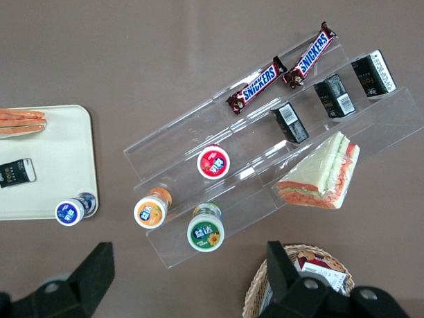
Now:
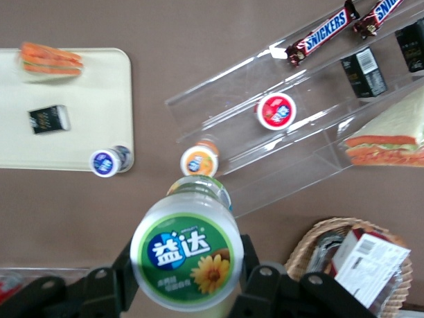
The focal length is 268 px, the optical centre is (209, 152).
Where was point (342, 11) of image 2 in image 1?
[271, 66]
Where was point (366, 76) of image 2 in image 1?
[289, 126]
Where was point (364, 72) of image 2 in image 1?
[287, 123]
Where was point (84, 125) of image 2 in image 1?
[49, 175]
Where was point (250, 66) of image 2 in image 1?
[197, 115]
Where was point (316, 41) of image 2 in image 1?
[252, 93]
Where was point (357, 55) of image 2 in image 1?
[280, 109]
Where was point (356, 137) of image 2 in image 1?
[283, 181]
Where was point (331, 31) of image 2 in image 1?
[264, 83]
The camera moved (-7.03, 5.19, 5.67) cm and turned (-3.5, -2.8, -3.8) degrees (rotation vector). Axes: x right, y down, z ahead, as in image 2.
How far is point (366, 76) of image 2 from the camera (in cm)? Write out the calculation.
Same point in image 1: (289, 126)
Lens distortion: small
With the camera's turn undone = (289, 126) rotated by (3.5, 2.8, 3.8) degrees = (306, 115)
Parallax in x = 306 - 366 = -60 px
Pixels from centre = 306 - 209 = 97 px
Depth = (focal length * move right - pixels from centre * move ahead) / parallax = (268 * (-7.03) - 97 * 5.67) / (-60) = (-1884.04 - 549.99) / (-60) = -2434.03 / (-60) = 40.6 cm
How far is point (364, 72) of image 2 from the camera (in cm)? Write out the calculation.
Same point in image 1: (287, 123)
Lens distortion: small
With the camera's turn undone = (287, 123) rotated by (3.5, 2.8, 3.8) degrees = (304, 112)
Parallax in x = 304 - 364 = -60 px
Pixels from centre = 304 - 209 = 95 px
Depth = (focal length * move right - pixels from centre * move ahead) / parallax = (268 * (-7.03) - 95 * 5.67) / (-60) = (-1884.04 - 538.65) / (-60) = -2422.69 / (-60) = 40.4 cm
